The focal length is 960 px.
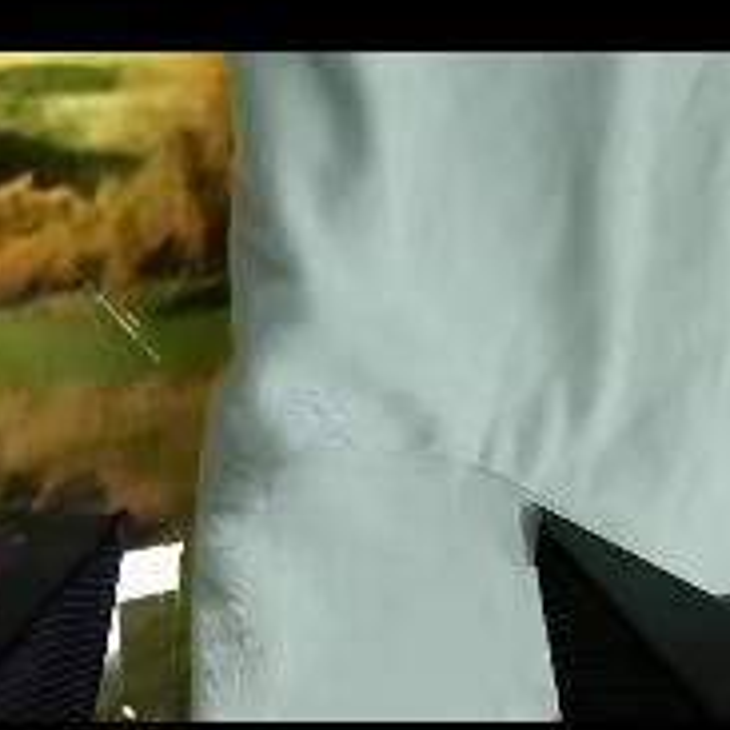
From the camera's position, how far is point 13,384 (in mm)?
187

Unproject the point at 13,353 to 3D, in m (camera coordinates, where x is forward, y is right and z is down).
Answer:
(0.184, -0.068, -0.002)

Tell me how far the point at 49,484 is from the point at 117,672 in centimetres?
6.3

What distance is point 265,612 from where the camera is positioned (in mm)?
258

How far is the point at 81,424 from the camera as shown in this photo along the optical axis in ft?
0.653

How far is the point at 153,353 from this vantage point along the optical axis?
202 millimetres

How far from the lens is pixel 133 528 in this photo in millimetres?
218

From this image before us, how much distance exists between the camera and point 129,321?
196 mm

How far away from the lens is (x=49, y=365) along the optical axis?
18.9 cm

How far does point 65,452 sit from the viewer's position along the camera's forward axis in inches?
7.88

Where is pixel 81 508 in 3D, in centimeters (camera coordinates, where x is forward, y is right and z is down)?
(20.7, -6.2, 3.2)

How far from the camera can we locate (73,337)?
0.190 m

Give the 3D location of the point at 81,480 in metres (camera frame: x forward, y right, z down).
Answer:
(0.205, -0.062, 0.025)
